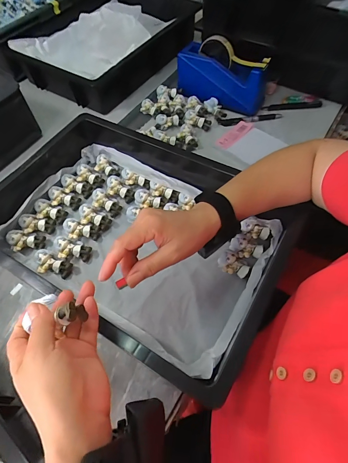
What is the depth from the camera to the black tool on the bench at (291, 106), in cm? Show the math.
Opposite edges: (261, 109), (322, 103)
Physical size across the view ≈ 12.9 cm
Size in the image = √((322 - 261)² + (109 - 103)²) = 61 px
Focal length ≈ 280 px
Distance from the camera = focal length · physical size / size in the image = 280 · 12.9 / 61 = 59.2 cm
